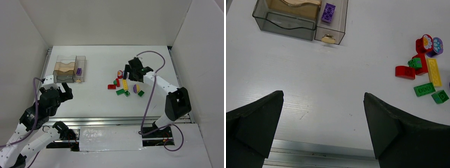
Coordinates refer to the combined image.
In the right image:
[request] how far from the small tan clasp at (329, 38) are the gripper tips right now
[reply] 291 mm
